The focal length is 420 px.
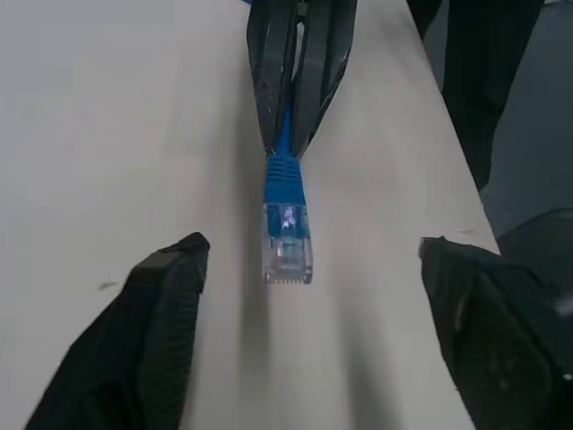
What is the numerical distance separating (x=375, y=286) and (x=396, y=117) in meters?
0.120

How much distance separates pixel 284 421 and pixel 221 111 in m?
0.171

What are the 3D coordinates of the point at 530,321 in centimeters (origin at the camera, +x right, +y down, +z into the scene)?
(3.7, 1.6, 6.3)

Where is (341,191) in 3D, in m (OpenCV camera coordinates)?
(0.027, -0.012, 0.208)

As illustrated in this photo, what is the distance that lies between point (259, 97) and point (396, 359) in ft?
0.345

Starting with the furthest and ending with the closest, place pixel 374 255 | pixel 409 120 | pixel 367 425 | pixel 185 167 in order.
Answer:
pixel 409 120 → pixel 185 167 → pixel 374 255 → pixel 367 425

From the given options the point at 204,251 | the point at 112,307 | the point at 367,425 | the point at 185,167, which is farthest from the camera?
the point at 185,167

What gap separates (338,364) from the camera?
151mm

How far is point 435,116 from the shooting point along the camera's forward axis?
0.251 metres

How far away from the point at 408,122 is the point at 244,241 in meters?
0.128

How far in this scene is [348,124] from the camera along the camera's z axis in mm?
242

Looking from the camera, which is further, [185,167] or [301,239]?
[185,167]

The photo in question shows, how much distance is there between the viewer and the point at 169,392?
72mm

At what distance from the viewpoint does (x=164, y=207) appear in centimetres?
19.7

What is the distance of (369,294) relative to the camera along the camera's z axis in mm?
170

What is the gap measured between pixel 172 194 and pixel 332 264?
0.277 feet

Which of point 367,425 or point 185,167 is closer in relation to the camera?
point 367,425

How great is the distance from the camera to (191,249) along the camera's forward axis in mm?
98

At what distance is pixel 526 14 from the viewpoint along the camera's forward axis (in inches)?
25.09

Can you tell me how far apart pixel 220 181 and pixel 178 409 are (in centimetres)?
14.1

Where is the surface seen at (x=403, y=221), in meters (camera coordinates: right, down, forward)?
(0.055, 0.003, 0.198)

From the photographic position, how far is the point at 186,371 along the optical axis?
84 millimetres

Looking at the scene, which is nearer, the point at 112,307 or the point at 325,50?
the point at 112,307
